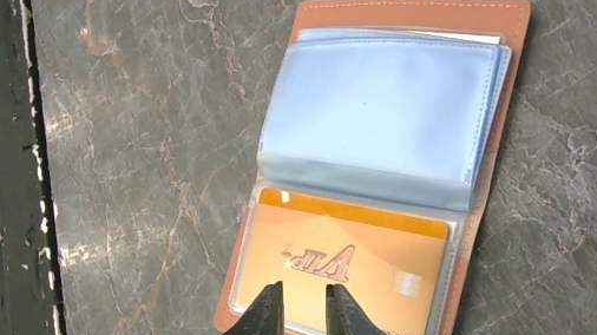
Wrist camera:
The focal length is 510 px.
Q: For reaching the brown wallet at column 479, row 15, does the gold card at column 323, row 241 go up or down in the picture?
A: Up
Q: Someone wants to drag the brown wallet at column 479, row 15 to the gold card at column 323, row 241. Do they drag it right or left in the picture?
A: Left
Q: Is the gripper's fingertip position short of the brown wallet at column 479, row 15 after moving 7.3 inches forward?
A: No
